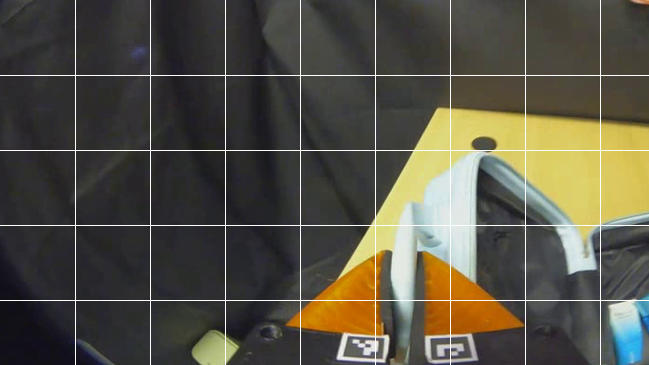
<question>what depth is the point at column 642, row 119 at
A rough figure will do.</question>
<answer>14in</answer>
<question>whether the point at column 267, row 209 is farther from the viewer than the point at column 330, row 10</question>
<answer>yes</answer>
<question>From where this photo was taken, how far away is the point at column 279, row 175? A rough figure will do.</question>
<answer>31in</answer>
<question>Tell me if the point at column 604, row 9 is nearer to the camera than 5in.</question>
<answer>no</answer>
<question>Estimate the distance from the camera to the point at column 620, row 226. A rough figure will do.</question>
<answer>9in</answer>
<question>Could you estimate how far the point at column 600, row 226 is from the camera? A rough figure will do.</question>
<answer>10in</answer>
